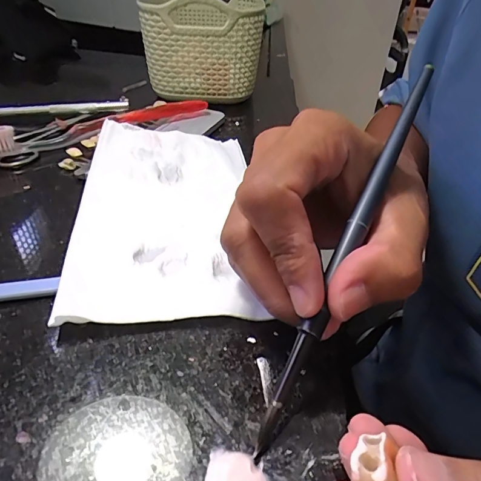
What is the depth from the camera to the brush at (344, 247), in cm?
14.5
